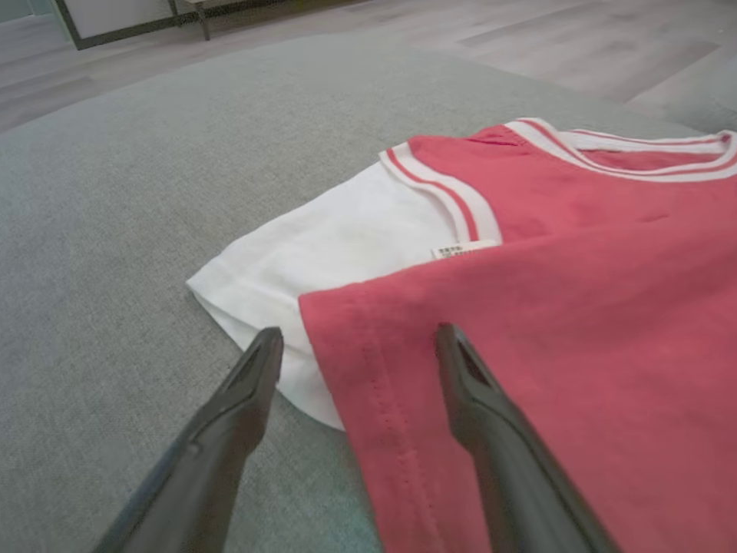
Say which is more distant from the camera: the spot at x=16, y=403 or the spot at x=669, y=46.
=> the spot at x=669, y=46
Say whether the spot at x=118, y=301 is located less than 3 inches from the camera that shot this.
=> no
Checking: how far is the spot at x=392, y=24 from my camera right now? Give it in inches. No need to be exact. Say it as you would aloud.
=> seventy inches
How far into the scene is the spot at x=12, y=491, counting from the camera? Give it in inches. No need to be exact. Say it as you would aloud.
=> four inches
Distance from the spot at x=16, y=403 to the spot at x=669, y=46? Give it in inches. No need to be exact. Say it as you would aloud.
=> eighty-nine inches
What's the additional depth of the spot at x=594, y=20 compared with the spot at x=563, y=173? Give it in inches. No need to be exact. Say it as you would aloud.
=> sixty-six inches
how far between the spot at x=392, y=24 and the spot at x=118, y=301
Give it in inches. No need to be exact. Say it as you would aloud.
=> seventy-nine inches
